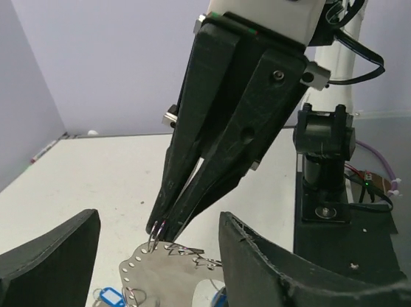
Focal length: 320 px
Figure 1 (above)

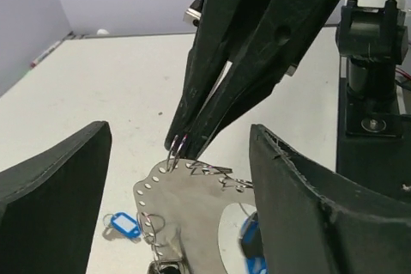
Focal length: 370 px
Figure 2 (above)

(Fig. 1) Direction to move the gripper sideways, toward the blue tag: left.
